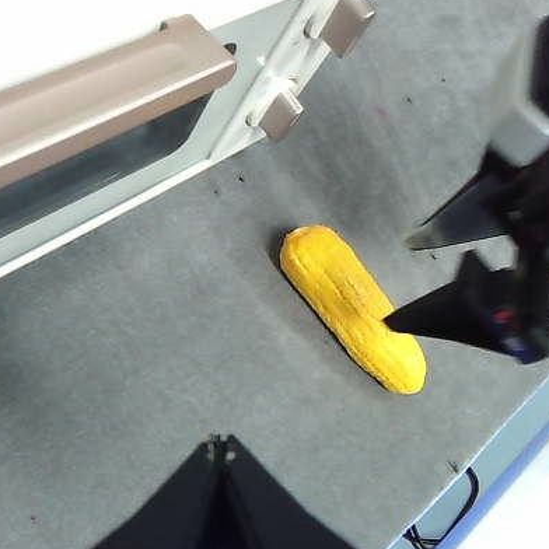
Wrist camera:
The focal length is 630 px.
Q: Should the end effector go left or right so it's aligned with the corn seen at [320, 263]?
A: right
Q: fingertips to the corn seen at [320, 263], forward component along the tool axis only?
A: 30.1 centimetres
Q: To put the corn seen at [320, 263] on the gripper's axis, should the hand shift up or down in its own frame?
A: down
